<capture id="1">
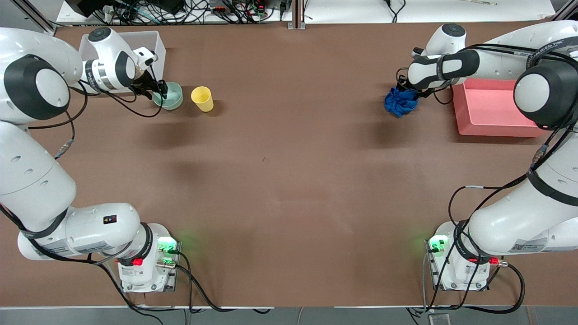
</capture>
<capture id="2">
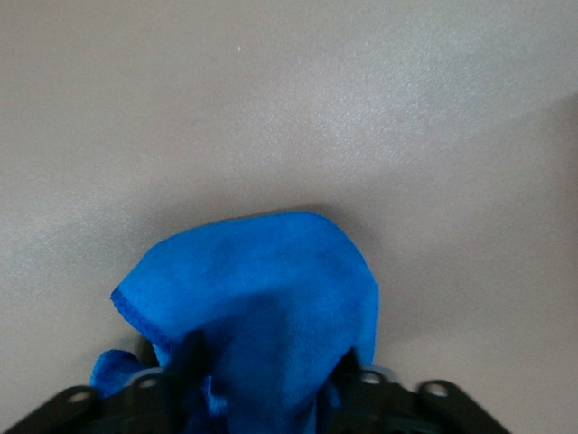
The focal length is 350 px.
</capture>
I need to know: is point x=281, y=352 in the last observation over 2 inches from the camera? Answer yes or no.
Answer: yes
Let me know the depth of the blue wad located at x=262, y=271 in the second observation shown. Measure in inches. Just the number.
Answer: 5.3
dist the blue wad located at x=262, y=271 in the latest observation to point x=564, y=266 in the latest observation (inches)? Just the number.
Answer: 5.1
